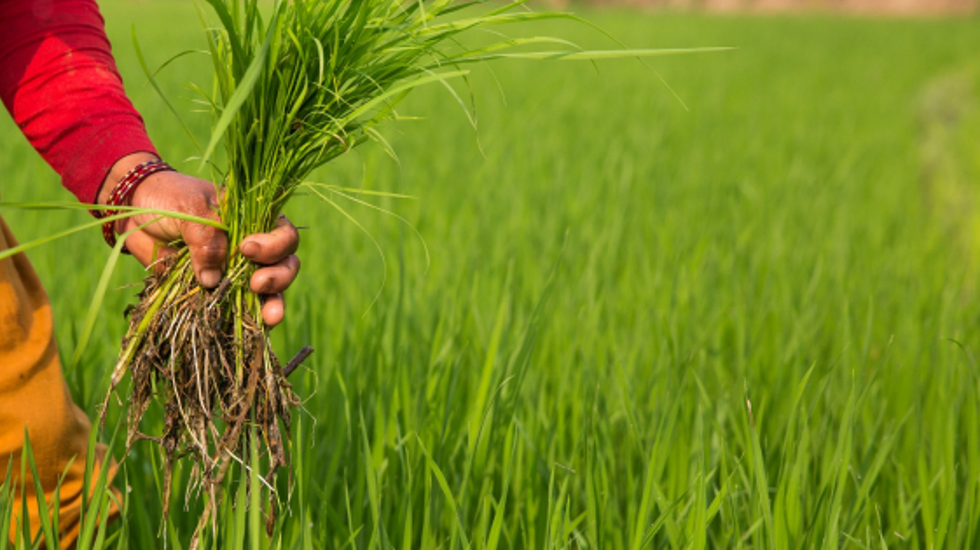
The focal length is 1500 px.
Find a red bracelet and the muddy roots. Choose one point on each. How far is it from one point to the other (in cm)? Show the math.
Red bracelet: at (126, 194), depth ≈ 96.4 cm
Muddy roots: at (207, 383), depth ≈ 94.5 cm
Difference in the image plane ≈ 13.1 cm
Depth difference = 96.4 - 94.5 = 1.9 cm
Straight-line distance = sqrt(difference in the image plane^2 + depth difference^2) = sqrt(13.1^2 + 1.9^2) = 13.2 cm
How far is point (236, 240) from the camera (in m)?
0.94
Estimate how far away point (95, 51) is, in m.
1.04
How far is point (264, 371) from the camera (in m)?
0.95
